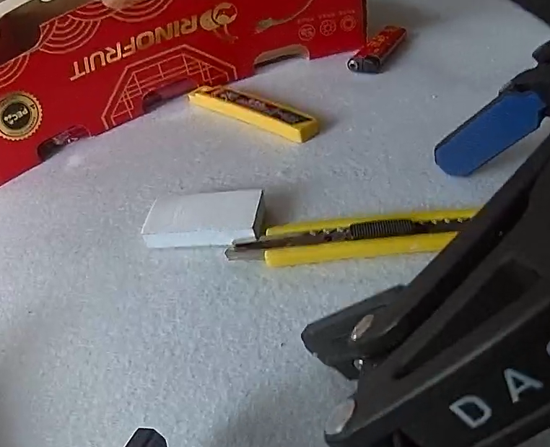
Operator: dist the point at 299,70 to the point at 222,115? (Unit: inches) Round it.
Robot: About 3 inches.
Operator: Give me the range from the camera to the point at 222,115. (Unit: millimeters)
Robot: About 260 millimeters.
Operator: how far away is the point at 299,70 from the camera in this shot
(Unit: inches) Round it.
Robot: About 11 inches.
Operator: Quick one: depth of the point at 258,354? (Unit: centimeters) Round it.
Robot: About 14 centimeters.
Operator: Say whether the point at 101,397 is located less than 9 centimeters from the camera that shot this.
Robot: No.
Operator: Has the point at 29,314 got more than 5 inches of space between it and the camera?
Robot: Yes.
